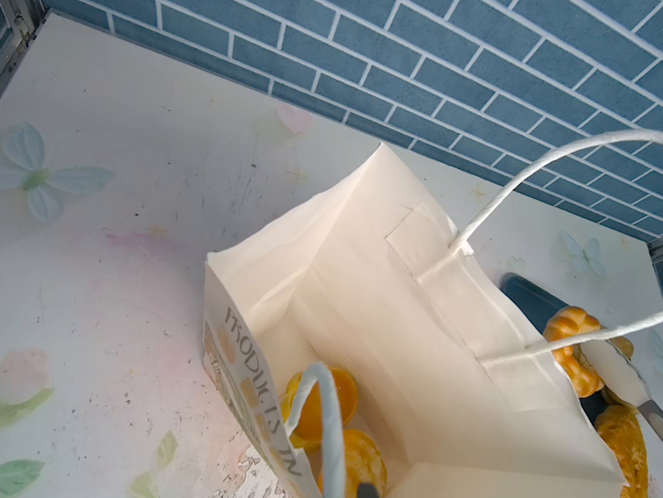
In this photo, of the point at column 36, row 9 and the point at column 634, row 294, the more distant one is the point at column 634, row 294.
Seen from the camera, the point at column 155, row 391 lies at a depth of 349 mm.
In camera coordinates, the point at column 141, row 370 has a depth of 353 mm.
The point at column 360, row 381 sits 345 mm from the camera.
The Euclidean distance from the point at column 634, row 294 to the point at column 141, row 370 measures 851 mm.
Looking through the camera, the point at column 396, row 247 is about 208 mm away.
The distance between the lens and the point at column 451, row 468 is 270 mm.
